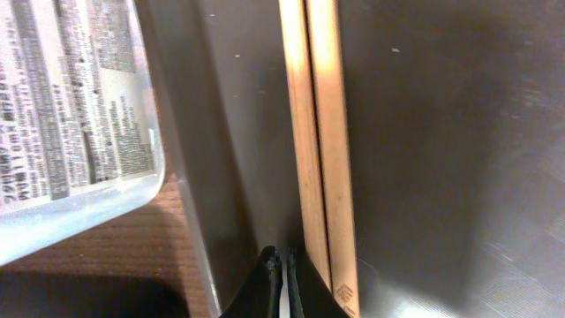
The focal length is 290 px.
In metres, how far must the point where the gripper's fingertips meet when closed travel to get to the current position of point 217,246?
0.025

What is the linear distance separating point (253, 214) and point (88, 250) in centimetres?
9.0

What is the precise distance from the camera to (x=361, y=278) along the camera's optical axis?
90 millimetres

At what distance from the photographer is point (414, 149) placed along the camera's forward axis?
0.262ft

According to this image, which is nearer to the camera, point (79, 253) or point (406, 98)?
point (406, 98)

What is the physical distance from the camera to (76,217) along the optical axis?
76mm

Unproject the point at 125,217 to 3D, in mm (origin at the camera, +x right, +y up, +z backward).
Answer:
(-68, -25, -121)

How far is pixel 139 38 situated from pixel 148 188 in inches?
2.06

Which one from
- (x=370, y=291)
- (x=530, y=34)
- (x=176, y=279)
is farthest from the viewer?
(x=176, y=279)

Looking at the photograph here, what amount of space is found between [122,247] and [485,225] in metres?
0.136

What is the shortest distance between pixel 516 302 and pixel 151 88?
0.131 metres

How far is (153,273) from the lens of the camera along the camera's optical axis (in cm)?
12.1

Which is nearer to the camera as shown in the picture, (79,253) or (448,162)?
(448,162)

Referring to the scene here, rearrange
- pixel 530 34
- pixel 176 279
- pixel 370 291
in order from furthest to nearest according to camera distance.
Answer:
pixel 176 279
pixel 370 291
pixel 530 34

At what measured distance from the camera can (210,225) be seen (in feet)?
0.336

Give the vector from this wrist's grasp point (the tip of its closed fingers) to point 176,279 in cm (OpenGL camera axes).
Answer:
(-4.4, -1.6, -2.2)

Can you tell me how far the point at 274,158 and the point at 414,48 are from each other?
0.051 metres

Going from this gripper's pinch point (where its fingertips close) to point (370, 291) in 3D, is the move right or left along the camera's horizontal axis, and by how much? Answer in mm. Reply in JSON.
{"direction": "right", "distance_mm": 28}

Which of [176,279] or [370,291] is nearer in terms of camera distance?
[370,291]

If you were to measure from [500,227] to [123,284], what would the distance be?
144 mm

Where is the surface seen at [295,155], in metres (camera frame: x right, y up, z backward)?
(0.003, 0.001, -0.091)

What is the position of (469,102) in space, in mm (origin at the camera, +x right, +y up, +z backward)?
(49, 15, -75)

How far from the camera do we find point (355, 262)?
8.8 centimetres

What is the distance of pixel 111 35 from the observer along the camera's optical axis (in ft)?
0.289

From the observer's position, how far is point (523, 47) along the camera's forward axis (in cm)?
6.9

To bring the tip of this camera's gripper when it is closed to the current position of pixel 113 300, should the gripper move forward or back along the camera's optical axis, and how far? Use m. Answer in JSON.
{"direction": "forward", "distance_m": 0.034}

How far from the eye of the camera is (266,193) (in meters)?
0.096
